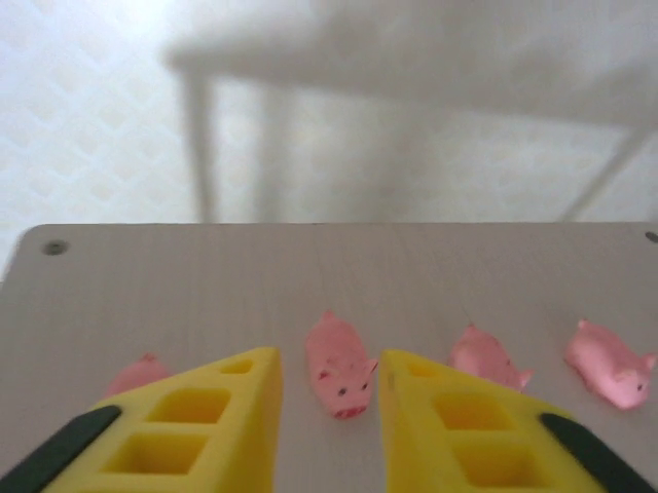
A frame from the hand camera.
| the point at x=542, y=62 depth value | 0.416 metres. |
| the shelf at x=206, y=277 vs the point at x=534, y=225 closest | The shelf at x=206, y=277. |
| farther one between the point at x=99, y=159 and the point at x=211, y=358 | The point at x=99, y=159. |
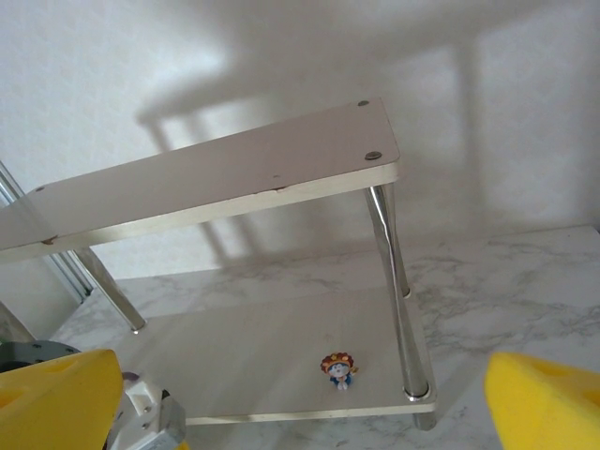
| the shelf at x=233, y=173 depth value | 0.333 metres. |
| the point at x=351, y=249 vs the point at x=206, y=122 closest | The point at x=206, y=122. |
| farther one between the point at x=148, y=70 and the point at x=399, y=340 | The point at x=148, y=70. |
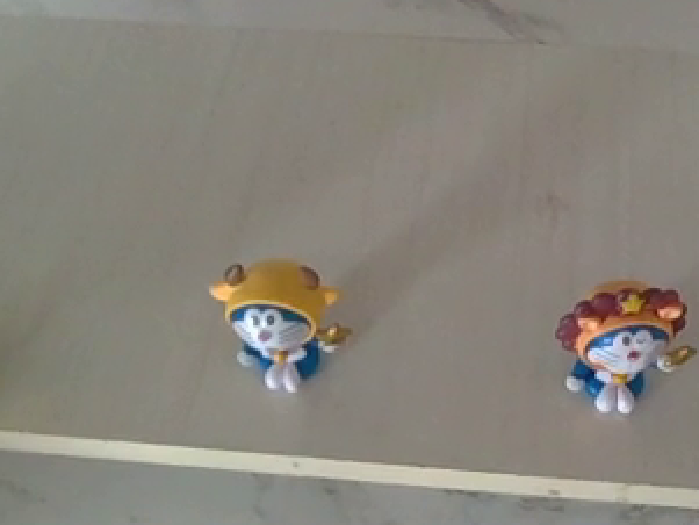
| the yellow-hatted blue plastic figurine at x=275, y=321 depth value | 0.277 metres. |
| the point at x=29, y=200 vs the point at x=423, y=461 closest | The point at x=423, y=461. |
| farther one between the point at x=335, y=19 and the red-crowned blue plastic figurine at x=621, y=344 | The point at x=335, y=19. |
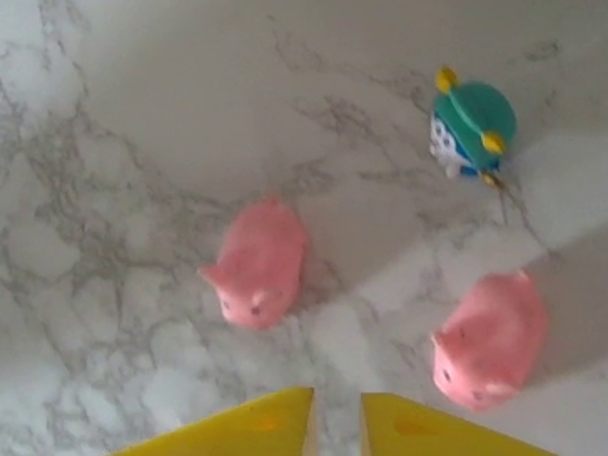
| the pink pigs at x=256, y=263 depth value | 0.240 metres. |
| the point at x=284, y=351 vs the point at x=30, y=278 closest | The point at x=284, y=351. |
